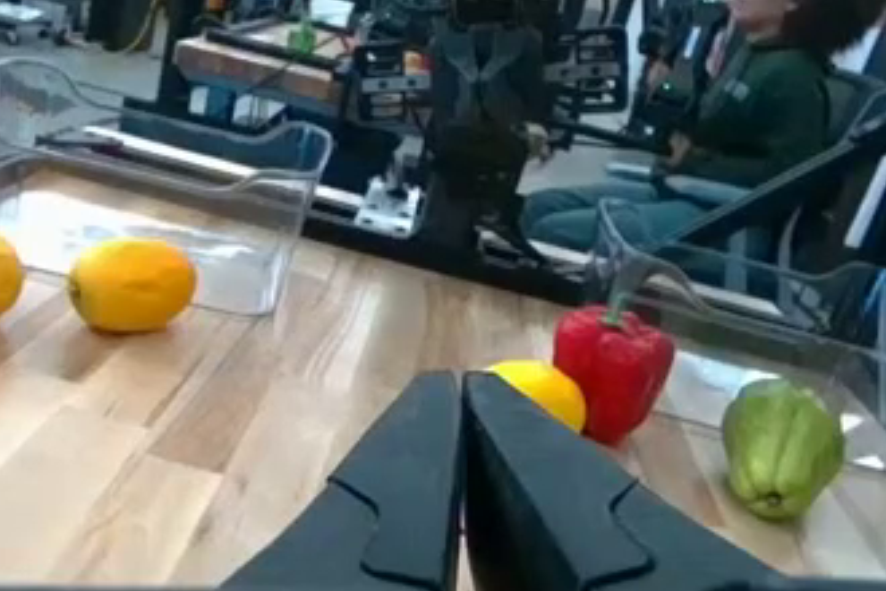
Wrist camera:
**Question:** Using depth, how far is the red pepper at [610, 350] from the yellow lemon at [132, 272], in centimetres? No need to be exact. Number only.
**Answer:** 28

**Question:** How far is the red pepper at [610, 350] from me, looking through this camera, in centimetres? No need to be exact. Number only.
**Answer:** 52

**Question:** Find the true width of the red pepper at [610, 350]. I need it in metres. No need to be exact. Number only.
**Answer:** 0.07

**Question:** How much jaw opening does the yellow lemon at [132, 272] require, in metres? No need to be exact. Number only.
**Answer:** 0.07

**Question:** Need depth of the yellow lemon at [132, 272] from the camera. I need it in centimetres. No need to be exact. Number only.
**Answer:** 51

